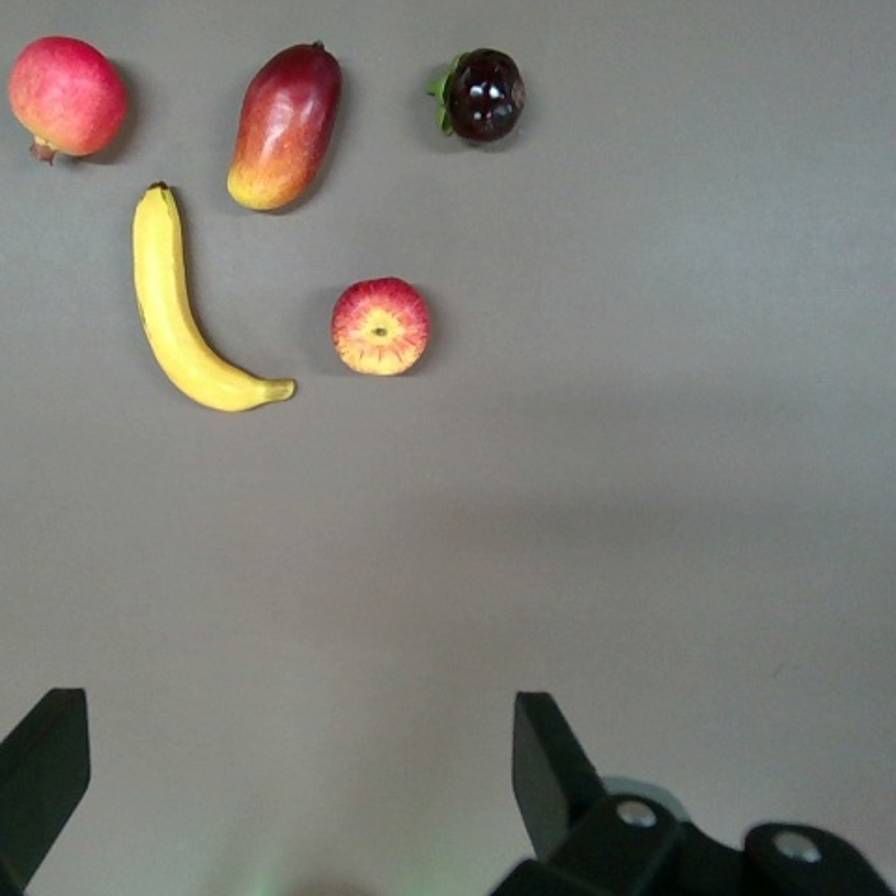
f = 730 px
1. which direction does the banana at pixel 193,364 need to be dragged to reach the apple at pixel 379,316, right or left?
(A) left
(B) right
B
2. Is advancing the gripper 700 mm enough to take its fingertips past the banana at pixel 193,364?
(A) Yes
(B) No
A
